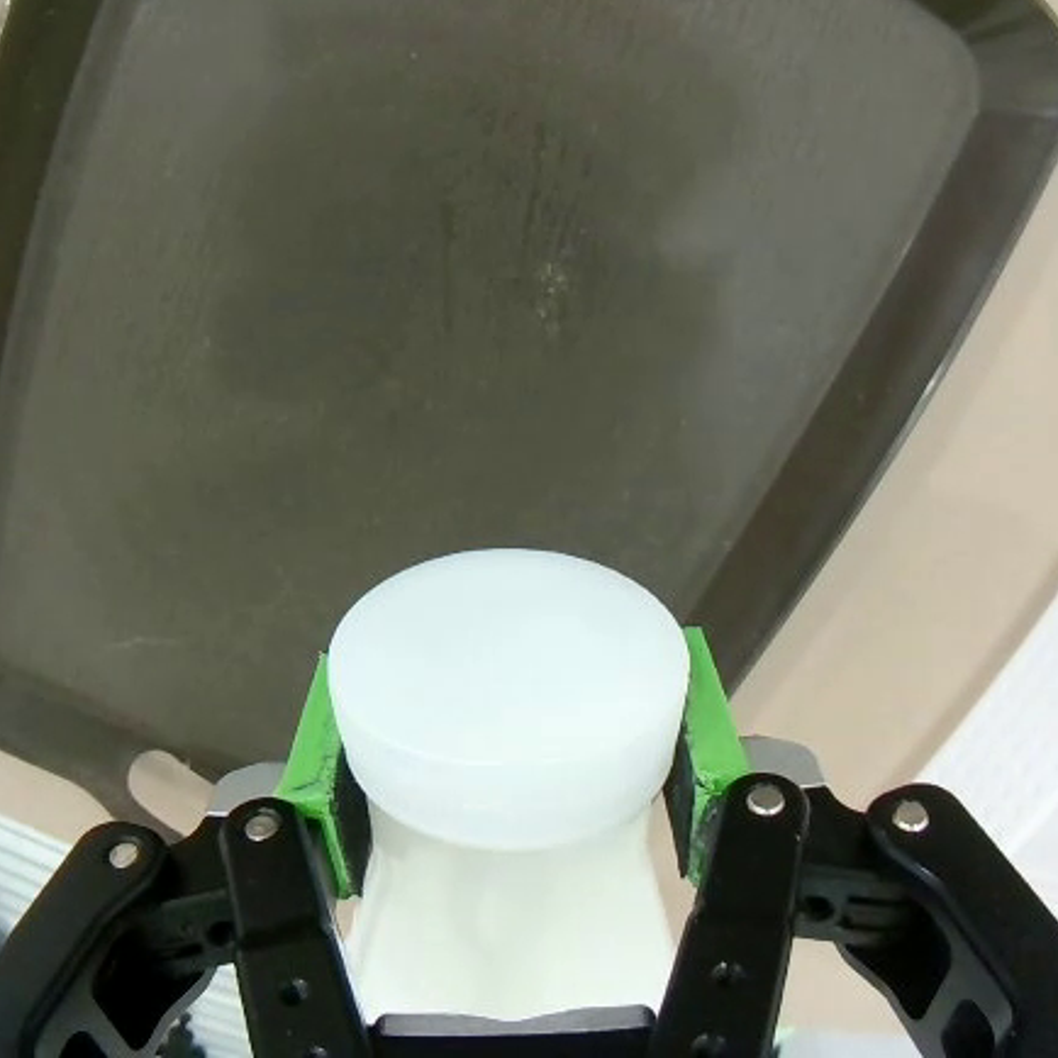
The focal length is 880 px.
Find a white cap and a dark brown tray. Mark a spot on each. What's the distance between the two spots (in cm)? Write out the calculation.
White cap: at (505, 681), depth ≈ 11.8 cm
Dark brown tray: at (418, 223), depth ≈ 24.4 cm
Offset across the image ≈ 10.6 cm
Depth offset = 24.4 - 11.8 = 12.6 cm
Total distance = sqrt(offset across the image^2 + depth offset^2) = sqrt(10.6^2 + 12.6^2) = 16.5 cm
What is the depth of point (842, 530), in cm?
25.6
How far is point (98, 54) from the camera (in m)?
0.22
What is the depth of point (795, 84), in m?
0.23
